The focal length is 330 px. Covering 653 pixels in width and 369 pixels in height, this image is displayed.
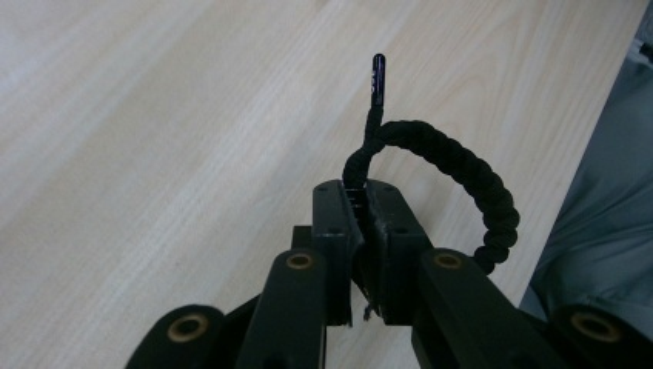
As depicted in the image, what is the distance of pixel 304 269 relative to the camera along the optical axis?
6.7cm

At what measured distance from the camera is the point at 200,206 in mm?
134

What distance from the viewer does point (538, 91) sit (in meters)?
0.166

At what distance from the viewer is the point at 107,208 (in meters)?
0.130

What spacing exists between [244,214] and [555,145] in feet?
0.491

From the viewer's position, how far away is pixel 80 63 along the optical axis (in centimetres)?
14.2

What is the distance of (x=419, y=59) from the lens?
0.534 feet

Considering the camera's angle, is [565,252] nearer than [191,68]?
No

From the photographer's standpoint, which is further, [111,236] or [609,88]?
[609,88]

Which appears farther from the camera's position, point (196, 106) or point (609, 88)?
point (609, 88)

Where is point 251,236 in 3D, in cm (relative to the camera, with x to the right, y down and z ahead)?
(-2.9, 2.1, 13.4)

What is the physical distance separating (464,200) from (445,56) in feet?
0.240

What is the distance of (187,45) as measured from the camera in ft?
0.493

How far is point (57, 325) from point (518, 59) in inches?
9.12

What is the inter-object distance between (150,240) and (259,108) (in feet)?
0.231

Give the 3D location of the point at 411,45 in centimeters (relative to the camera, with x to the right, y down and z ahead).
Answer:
(4.3, -6.9, 16.4)

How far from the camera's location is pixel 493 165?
0.504 ft

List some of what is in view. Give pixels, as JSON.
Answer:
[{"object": "black braided cord", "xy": [464, 163]}]
